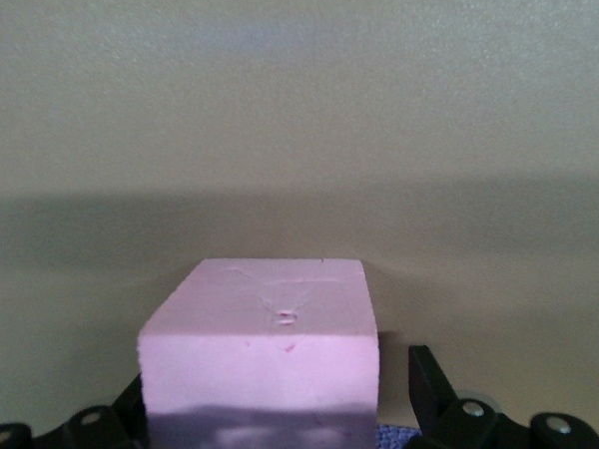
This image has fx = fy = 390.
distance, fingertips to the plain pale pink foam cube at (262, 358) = 6.6 centimetres
